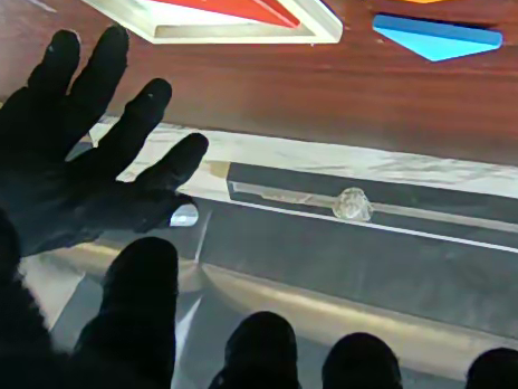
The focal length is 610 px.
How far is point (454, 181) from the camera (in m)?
0.607
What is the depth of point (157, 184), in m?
0.348
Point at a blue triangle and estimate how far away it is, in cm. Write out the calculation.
Location: (442, 41)
Edge pixels: (378, 33), (491, 50)
Size in the image = sqrt((491 - 378)**2 + (50 - 33)**2) = 114 px
Physical size ~ 5.7 cm
Distance from the camera = focal length * physical size / size in the image = 610 * 5.7 / 114 = 30.5 cm
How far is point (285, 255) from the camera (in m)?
0.716
